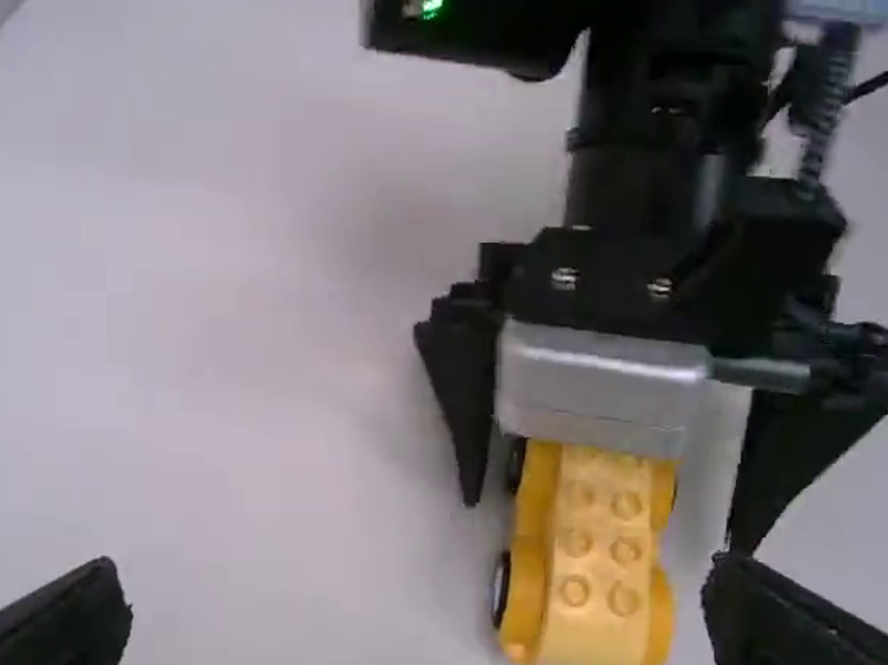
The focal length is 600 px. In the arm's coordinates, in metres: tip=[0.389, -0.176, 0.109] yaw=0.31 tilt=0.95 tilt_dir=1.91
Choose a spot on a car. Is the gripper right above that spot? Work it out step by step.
Car: at (590, 581)
Spot straight below the gripper: (430, 647)
Gap right in the image ≈ 0.053 m
Gap up in the image ≈ 0.017 m
Image right, in the arm's axes = (cos(yaw), sin(yaw)) = (cos(0.31), sin(0.31)) = (0.952, 0.305)
Image up, in the arm's axes = (-sin(yaw), cos(yaw)) = (-0.305, 0.952)
Move = gap right × image right + gap up × image up = 0.053 × (0.952, 0.305) + 0.017 × (-0.305, 0.952) = (0.045, 0.032) m
Target = tip + move = (0.389, -0.176) + (0.045, 0.032) = (0.434, -0.144) m
Distance to move = √(0.045² + 0.032²) = 0.055 m
Lined up (within 0.02 m)? 0.055 ≥ 0.02, so no
